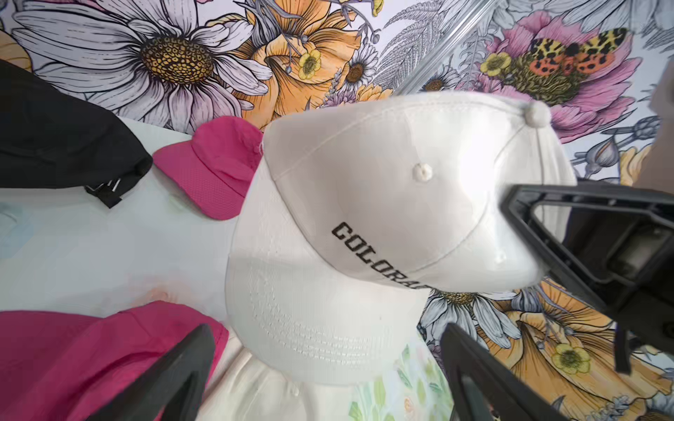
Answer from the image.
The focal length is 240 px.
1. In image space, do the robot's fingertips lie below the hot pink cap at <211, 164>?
Yes.
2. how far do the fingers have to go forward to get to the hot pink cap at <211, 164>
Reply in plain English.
Close to 35.5 cm.
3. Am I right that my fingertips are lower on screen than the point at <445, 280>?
Yes.
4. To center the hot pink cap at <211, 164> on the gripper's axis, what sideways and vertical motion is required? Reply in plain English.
Shift 21.6 cm to the left and 4.8 cm down.
